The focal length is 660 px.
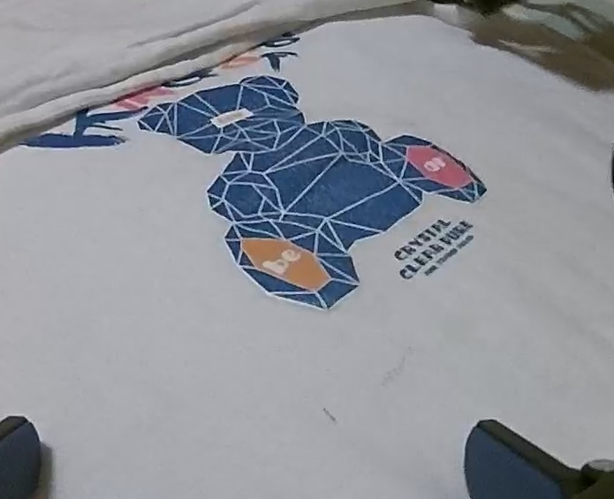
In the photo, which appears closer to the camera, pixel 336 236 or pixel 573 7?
pixel 336 236

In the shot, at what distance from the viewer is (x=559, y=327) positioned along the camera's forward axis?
18.4cm

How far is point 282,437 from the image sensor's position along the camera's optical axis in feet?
0.488

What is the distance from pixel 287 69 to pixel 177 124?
0.066 m

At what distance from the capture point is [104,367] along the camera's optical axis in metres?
0.158

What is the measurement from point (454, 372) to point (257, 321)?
5.4cm

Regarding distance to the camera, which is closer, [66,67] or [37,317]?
[37,317]

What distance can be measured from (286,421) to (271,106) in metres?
0.147

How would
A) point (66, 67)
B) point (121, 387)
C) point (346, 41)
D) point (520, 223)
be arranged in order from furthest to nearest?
1. point (346, 41)
2. point (66, 67)
3. point (520, 223)
4. point (121, 387)

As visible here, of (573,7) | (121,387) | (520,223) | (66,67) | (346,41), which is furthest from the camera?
(573,7)

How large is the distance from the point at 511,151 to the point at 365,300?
0.110 meters

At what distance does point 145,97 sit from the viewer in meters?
0.261

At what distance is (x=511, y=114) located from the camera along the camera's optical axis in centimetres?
27.8

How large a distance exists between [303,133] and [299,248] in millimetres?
65

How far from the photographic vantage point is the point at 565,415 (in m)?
0.160

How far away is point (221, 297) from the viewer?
0.181m

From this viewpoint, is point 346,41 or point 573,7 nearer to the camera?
point 346,41

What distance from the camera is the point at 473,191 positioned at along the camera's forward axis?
0.231 m

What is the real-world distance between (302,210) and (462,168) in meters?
0.069

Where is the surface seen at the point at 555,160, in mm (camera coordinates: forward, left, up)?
(255, -101, 36)

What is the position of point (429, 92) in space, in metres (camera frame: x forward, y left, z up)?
(0.284, -0.055, 0.069)

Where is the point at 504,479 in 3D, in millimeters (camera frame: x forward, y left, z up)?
(119, -39, -44)

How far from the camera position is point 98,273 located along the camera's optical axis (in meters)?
0.184
